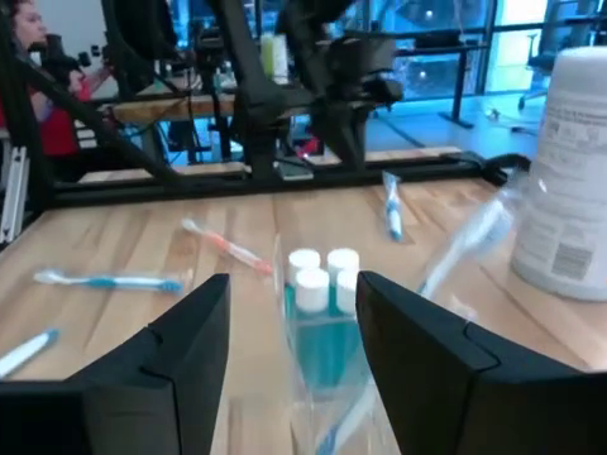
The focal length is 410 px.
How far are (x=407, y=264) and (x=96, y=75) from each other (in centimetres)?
185.9

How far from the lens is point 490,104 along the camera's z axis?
180.60 inches

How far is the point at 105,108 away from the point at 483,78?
421.3 cm

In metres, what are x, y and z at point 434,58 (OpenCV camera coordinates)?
(1.348, -1.757, 4.405)

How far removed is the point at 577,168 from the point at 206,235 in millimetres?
401

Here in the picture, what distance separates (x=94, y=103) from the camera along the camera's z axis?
1619mm

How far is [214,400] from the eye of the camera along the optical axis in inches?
3.36

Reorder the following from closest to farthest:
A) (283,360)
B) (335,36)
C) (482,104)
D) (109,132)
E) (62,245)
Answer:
(283,360), (335,36), (62,245), (109,132), (482,104)

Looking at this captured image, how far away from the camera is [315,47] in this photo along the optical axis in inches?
17.89

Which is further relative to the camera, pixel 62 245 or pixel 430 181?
pixel 430 181

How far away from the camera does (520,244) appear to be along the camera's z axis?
1.440ft

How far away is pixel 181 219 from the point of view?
1.951 ft

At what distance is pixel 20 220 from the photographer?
56.8cm

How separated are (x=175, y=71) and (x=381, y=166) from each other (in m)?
1.606

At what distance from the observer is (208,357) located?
76 millimetres

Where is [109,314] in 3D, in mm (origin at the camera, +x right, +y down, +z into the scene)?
(-194, 87, 394)

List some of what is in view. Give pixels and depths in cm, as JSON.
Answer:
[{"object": "person", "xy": [25, 51], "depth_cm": 56.3}]

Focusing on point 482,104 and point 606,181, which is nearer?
point 606,181
